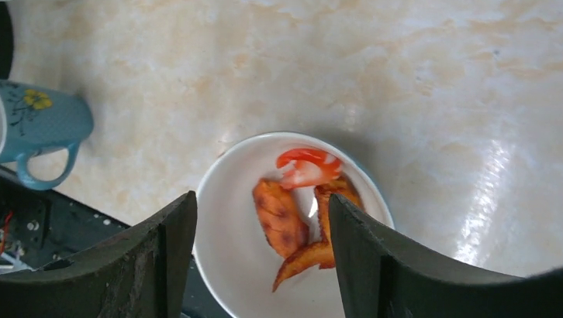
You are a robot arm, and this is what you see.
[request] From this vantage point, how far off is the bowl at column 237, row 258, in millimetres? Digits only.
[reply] 290
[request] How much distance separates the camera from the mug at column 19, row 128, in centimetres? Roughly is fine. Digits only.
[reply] 30
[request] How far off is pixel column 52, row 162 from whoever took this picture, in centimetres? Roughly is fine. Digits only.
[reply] 42
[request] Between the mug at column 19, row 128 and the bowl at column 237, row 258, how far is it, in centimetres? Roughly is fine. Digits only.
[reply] 24
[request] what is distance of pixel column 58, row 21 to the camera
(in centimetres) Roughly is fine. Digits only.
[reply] 40
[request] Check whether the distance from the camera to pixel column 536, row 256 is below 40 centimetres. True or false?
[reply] True.
